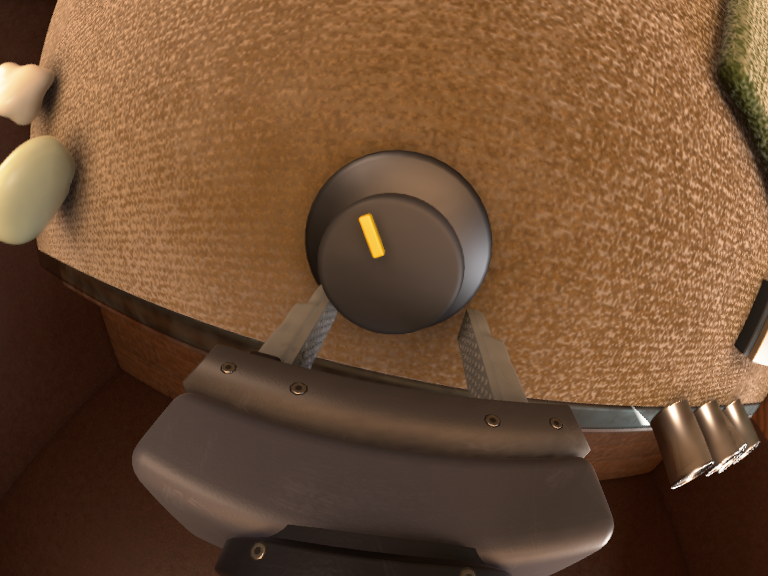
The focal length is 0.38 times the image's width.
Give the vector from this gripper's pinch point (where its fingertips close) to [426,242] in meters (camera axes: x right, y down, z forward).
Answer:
(0.009, -0.033, -0.043)

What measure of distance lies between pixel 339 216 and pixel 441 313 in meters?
0.064

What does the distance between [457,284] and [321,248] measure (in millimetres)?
63

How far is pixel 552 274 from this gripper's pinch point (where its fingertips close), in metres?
0.101

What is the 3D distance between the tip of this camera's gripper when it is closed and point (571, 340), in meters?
0.132

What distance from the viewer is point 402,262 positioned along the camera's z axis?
0.411 feet

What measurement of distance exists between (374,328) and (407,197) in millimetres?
64

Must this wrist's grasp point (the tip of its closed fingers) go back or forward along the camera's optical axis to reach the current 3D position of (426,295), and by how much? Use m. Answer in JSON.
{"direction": "back", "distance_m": 0.033}

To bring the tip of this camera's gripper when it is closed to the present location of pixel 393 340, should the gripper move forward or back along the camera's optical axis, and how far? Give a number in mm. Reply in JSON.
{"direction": "forward", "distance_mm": 35}

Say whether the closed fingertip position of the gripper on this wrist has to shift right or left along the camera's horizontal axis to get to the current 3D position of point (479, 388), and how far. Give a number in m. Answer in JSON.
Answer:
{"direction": "right", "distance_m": 0.030}

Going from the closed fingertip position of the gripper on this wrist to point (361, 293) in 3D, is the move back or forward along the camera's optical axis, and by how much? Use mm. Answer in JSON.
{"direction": "back", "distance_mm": 29}

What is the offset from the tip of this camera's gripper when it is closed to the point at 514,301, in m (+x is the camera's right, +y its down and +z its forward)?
(0.075, -0.005, 0.012)

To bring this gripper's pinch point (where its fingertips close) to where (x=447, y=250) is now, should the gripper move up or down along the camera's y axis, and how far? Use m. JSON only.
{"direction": "up", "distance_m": 0.029}

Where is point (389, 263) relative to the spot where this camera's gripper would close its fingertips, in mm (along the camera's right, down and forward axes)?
(-7, -24, -37)

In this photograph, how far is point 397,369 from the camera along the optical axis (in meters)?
0.208

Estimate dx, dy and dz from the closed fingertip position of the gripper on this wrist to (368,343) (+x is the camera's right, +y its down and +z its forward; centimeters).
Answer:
(-2.0, 2.6, 3.9)

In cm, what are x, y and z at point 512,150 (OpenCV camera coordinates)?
(7.2, -7.7, 13.9)

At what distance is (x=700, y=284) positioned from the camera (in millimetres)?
144

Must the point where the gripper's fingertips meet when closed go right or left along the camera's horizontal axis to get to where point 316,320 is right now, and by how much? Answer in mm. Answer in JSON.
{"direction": "left", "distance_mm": 38}

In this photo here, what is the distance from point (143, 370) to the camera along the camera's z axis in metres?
1.497
